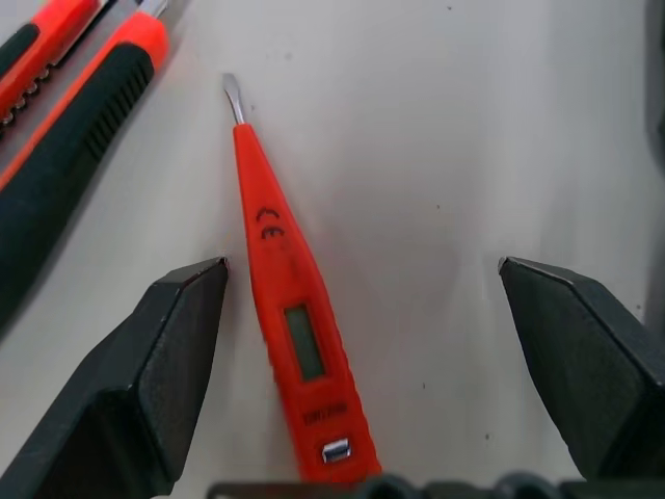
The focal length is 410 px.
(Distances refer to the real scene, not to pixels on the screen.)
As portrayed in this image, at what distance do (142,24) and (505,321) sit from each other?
123 mm

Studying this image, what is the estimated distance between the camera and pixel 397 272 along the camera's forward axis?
103 mm

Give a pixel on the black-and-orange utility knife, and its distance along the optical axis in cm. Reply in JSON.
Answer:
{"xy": [72, 146], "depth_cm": 9.4}

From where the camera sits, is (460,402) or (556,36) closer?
(460,402)

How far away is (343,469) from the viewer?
83 millimetres

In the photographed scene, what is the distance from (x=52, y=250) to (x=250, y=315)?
50mm

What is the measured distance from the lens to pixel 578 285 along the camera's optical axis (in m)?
0.075

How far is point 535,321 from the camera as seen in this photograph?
0.085m

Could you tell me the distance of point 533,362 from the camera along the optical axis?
0.085 m

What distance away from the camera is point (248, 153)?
0.105 metres

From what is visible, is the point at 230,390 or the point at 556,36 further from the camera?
the point at 556,36

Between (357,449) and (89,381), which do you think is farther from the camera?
(357,449)

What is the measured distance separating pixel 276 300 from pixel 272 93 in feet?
0.201

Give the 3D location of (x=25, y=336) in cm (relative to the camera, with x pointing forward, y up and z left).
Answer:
(9.4, -1.9, 7.0)

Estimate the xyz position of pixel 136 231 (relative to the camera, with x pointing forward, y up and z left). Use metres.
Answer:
(0.103, 0.005, 0.049)

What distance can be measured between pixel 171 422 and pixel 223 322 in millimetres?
34

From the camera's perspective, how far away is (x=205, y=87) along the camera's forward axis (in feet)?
0.378

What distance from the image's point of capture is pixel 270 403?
0.093 meters
